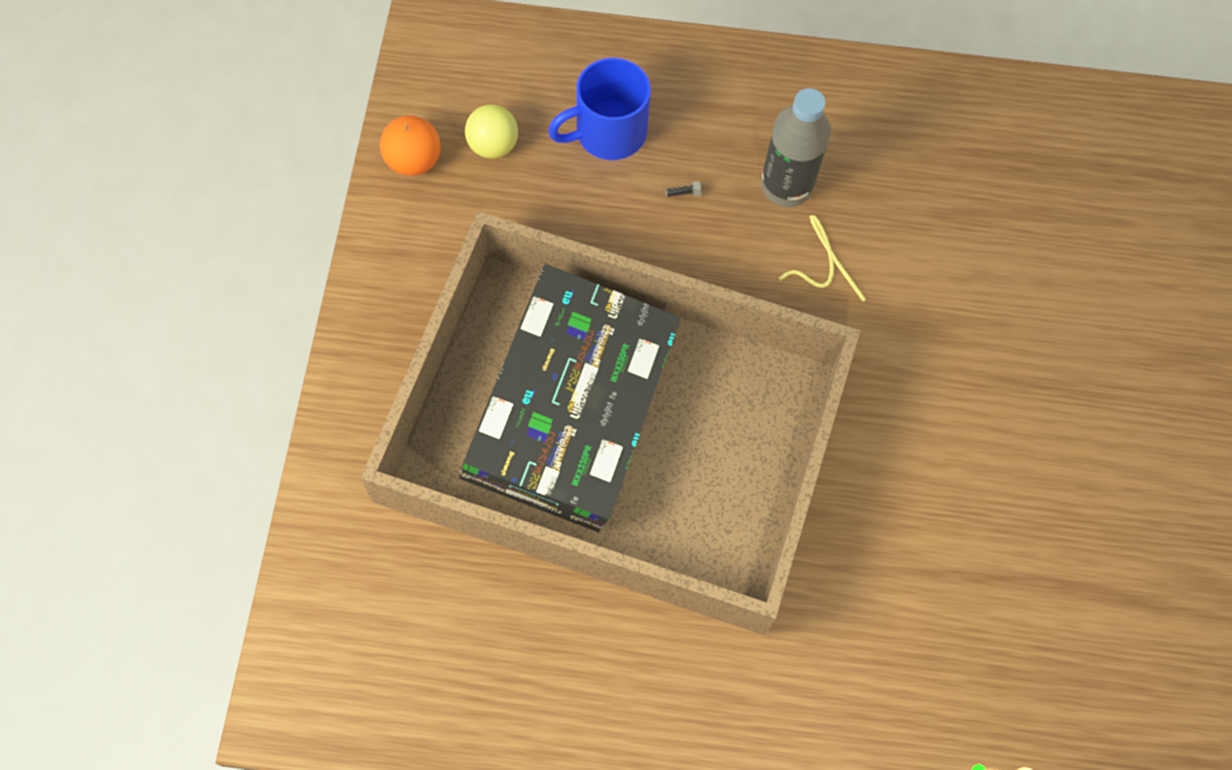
I need to know if the bottle near x=796, y=150 is closer than 300 cm to the camera.
Yes.
Looking at this photo, what's the depth of the mug near x=608, y=98 (centimetres)?
Looks like 144 cm.
Is the spot at pixel x=694, y=538 more than 240 cm from where the picture was taken?
No.
I'm wondering how far the bolt near x=685, y=190 is from the mug near x=608, y=98. [centimetres]
Straight line: 14 cm.
